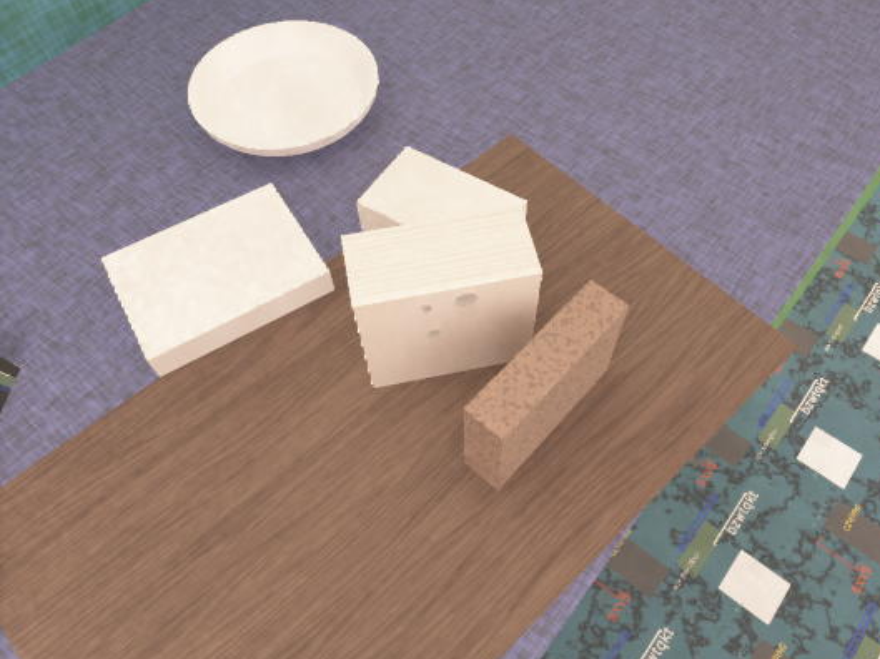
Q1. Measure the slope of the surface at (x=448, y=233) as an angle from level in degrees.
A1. 0°

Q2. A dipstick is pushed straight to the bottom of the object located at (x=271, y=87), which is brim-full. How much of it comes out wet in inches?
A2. 0.8in

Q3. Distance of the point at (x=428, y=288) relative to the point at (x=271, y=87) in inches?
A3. 11.8in

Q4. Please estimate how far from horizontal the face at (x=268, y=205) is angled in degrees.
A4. 0°

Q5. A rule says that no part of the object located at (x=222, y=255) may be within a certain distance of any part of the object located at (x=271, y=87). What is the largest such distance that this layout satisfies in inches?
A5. 1.1in

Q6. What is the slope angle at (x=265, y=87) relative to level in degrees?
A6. 0°

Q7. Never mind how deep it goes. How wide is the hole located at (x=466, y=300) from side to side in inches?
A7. 0.5in

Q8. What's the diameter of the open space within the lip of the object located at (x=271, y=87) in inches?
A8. 5.6in

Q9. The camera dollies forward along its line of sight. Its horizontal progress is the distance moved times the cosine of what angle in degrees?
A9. 59°

